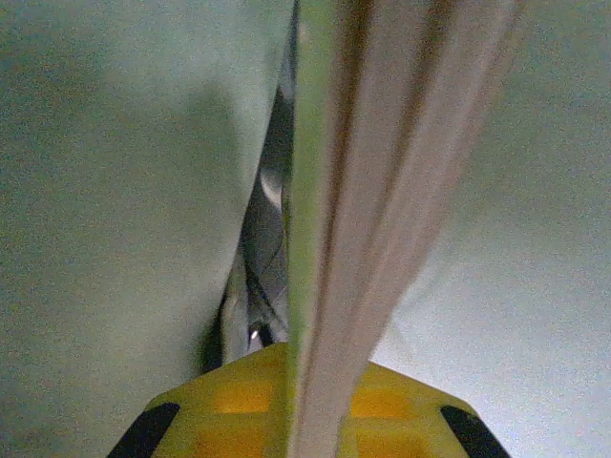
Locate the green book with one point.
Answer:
(316,143)

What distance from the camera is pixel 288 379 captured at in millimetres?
72

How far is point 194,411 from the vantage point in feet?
0.200

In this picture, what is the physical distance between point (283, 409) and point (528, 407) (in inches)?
5.76

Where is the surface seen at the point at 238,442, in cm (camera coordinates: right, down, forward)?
(-1.0, 3.4, 5.9)

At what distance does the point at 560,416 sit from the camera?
147 mm

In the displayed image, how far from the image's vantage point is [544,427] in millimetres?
153

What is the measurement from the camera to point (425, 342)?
20.6 centimetres

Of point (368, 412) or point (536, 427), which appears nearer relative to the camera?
point (368, 412)

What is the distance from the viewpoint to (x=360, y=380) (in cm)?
7.2

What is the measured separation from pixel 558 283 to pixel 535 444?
7.0cm

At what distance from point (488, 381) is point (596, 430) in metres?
0.043

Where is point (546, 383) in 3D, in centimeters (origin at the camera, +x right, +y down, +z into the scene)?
(10.0, 6.4, 15.2)

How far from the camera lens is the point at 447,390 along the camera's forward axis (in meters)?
0.195

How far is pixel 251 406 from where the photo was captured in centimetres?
7.2

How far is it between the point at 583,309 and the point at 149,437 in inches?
6.02
